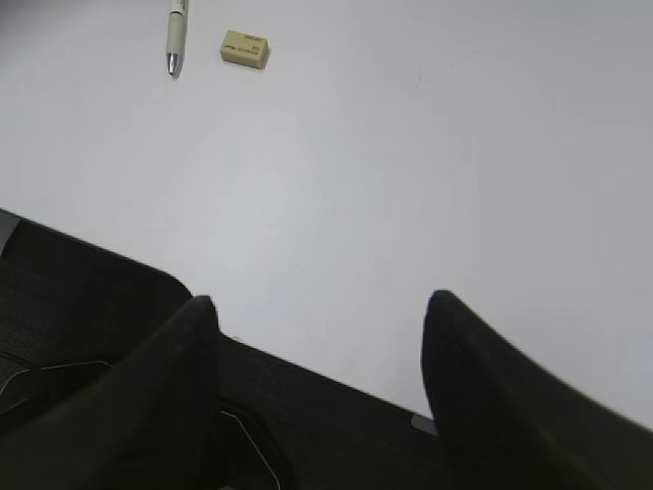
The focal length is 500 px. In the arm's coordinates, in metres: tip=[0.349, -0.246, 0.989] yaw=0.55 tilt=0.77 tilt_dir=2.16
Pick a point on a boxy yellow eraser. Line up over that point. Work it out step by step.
Boxy yellow eraser: at (241, 48)
Going straight down, the gripper lands at: (331, 377)
Gap right in the picture ~ -0.065 m
Gap up in the picture ~ 0.239 m
Picture right, in the arm's axes = (cos(yaw), sin(yaw)) = (cos(0.55), sin(0.55)) = (0.853, 0.523)
Picture up, in the arm's axes = (-sin(yaw), cos(yaw)) = (-0.523, 0.853)
Move = gap right * picture right + gap up * picture up = -0.065 * (0.853, 0.523) + 0.239 * (-0.523, 0.853) = (-0.180, 0.170) m
New position = tip + move = (0.349, -0.246) + (-0.180, 0.170) = (0.169, -0.076) m
Length of the move = sqrt((-0.180)**2 + 0.170**2) = 0.248 m
Lined up before moving (within 0.02 m)? 0.248 >= 0.02, so no
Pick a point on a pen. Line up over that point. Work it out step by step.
Pen: at (176, 43)
Going straight down, the gripper lands at: (331, 377)
Gap right in the picture ~ -0.115 m
Gap up in the picture ~ 0.247 m
Picture right, in the arm's axes = (cos(yaw), sin(yaw)) = (cos(0.55), sin(0.55)) = (0.853, 0.523)
Picture up, in the arm's axes = (-sin(yaw), cos(yaw)) = (-0.523, 0.853)
Move = gap right * picture right + gap up * picture up = -0.115 * (0.853, 0.523) + 0.247 * (-0.523, 0.853) = (-0.227, 0.151) m
New position = tip + move = (0.349, -0.246) + (-0.227, 0.151) = (0.122, -0.095) m
Length of the move = sqrt((-0.227)**2 + 0.151**2) = 0.273 m
Lined up before moving (within 0.02 m)? 0.273 >= 0.02, so no
